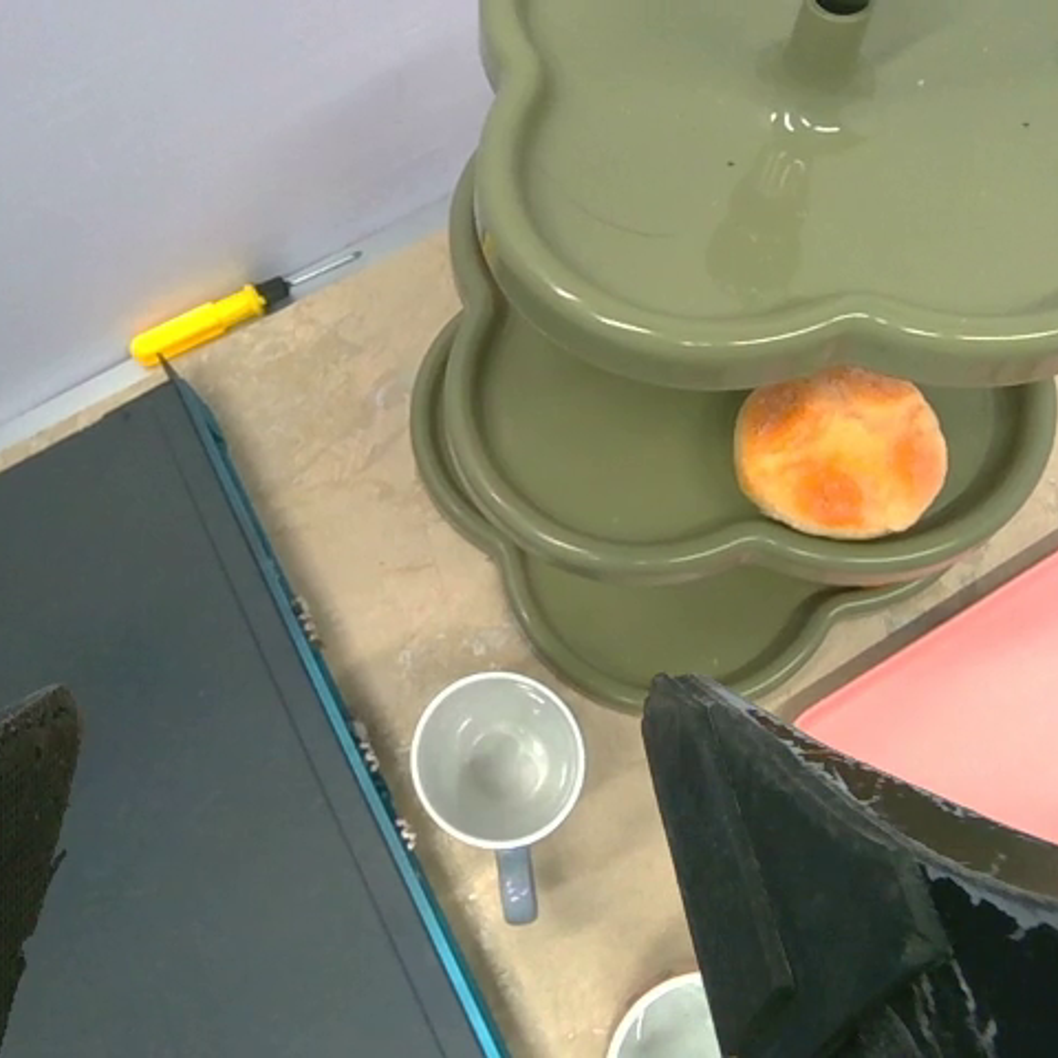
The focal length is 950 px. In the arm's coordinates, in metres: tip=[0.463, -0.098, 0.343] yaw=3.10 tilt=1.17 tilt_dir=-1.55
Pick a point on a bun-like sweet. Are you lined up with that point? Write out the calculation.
Bun-like sweet: at (843, 457)
Spot straight below the gripper: (496, 801)
Gap right in the picture: about 0.122 m
Gap up in the picture: about 0.100 m
Picture right, in the arm's axes = (cos(yaw), sin(yaw)) = (cos(3.10), sin(3.10)) = (-0.999, 0.042)
Picture up, in the arm's axes = (-sin(yaw), cos(yaw)) = (-0.042, -0.999)
Move = gap right * picture right + gap up * picture up = 0.122 * (-0.999, 0.042) + 0.100 * (-0.042, -0.999) = (-0.126, -0.095) m
Target = tip + move = (0.463, -0.098) + (-0.126, -0.095) = (0.337, -0.193) m
Length of the move = sqrt((-0.126)^2 + (-0.095)^2) = 0.158 m
Lined up (within 0.02 m)? 0.158 >= 0.02, so no
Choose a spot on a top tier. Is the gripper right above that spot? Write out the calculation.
Top tier: at (895, 188)
Spot straight below the gripper: (496, 801)
Gap right in the picture: about 0.121 m
Gap up in the picture: about 0.141 m
Picture right, in the arm's axes = (cos(yaw), sin(yaw)) = (cos(3.10), sin(3.10)) = (-0.999, 0.042)
Picture up, in the arm's axes = (-sin(yaw), cos(yaw)) = (-0.042, -0.999)
Move = gap right * picture right + gap up * picture up = 0.121 * (-0.999, 0.042) + 0.141 * (-0.042, -0.999) = (-0.127, -0.136) m
Target = tip + move = (0.463, -0.098) + (-0.127, -0.136) = (0.336, -0.234) m
Length of the move = sqrt((-0.127)^2 + (-0.136)^2) = 0.186 m
Lined up (within 0.02 m)? 0.186 >= 0.02, so no
